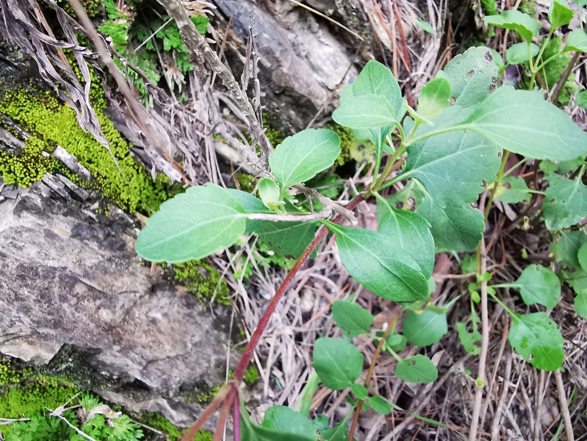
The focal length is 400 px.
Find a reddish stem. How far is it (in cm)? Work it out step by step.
Location: (280, 292)
Edge pixels: (233, 377), (360, 194)
Apparent span = sqrt((360 - 233)^2 + (377 - 194)^2) = 223 px
Physical span: about 10.5 cm
Distance = focal length * physical span / apparent span = 400 * 10.5 / 223 = 18.8 cm
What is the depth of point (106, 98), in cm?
28.0
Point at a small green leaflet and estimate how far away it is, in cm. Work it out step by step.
Location: (192, 226)
Edge pixels: (136, 249), (240, 206)
Apparent span = sqrt((240 - 136)^2 + (249 - 206)^2) = 113 px
Physical span: about 4.4 cm
Distance = focal length * physical span / apparent span = 400 * 4.4 / 113 = 15.6 cm
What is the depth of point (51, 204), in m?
0.260
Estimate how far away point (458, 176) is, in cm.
19.9
